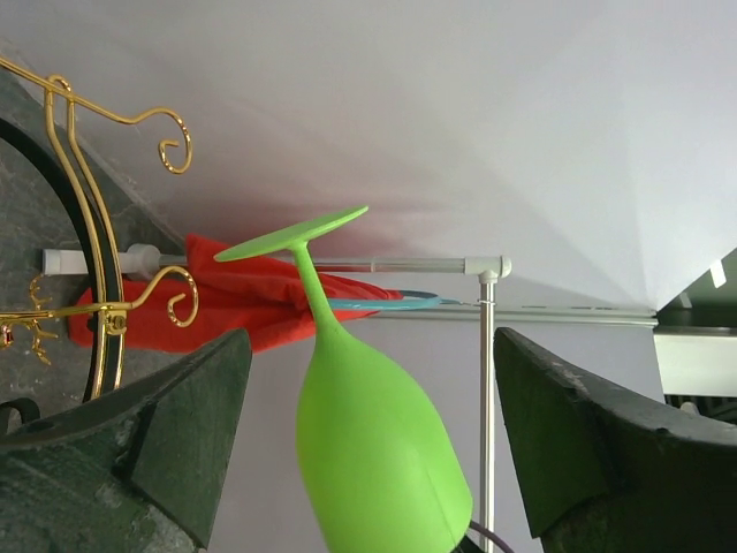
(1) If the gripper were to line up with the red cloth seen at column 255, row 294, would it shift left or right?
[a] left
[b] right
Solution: [a]
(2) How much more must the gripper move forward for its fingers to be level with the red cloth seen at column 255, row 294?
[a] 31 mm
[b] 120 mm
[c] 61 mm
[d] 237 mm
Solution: [d]
